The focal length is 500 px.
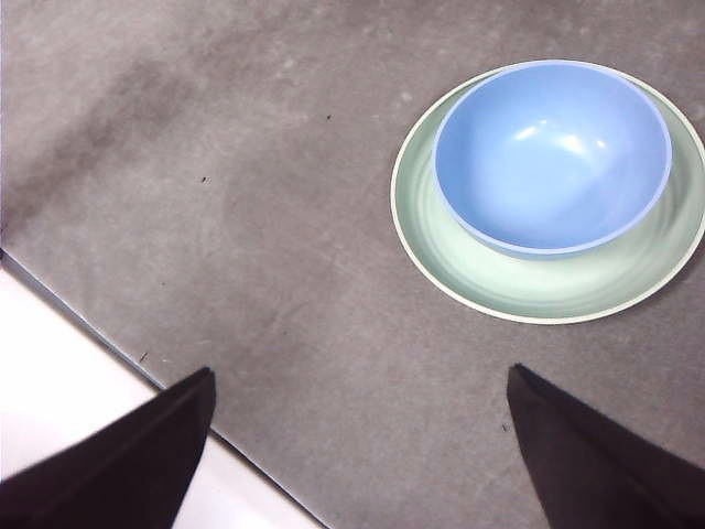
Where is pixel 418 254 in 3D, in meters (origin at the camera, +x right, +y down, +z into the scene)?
(0.039, -0.006, 0.344)

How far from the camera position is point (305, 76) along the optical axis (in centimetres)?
45.4

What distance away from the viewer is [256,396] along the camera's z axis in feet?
1.14

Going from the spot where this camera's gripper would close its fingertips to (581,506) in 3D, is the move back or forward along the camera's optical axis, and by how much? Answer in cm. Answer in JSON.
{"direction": "back", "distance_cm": 3.4}

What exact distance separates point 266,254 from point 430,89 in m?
0.19

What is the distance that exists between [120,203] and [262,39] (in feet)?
0.68

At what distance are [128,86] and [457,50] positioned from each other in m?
0.33

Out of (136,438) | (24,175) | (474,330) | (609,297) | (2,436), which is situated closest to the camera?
(136,438)

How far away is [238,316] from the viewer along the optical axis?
1.236 feet

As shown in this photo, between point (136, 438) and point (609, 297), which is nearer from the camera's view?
point (136, 438)

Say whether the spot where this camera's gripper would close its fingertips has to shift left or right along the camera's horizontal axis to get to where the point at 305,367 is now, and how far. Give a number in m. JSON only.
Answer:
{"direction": "left", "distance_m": 0.040}

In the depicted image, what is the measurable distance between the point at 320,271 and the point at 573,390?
18.9 cm

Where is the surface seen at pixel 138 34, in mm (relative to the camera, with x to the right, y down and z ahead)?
(-240, -246, 538)

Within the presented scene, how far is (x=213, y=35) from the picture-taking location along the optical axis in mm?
508

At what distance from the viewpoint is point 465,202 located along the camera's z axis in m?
0.35

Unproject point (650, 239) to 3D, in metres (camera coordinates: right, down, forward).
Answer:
(0.185, -0.015, 0.319)

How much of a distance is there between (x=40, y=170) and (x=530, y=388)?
0.54 m

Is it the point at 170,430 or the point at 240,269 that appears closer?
the point at 170,430

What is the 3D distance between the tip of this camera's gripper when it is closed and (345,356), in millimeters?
224

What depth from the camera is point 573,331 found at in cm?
31.5

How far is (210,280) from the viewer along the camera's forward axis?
395mm

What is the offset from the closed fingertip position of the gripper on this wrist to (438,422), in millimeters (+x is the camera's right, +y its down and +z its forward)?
(48, 71, 190)

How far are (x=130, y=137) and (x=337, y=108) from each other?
20.7cm

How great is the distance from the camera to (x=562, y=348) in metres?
0.31

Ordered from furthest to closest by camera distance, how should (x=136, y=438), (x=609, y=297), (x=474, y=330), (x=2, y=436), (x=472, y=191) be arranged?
(x=2, y=436) > (x=472, y=191) > (x=474, y=330) > (x=609, y=297) > (x=136, y=438)

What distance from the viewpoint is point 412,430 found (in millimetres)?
315
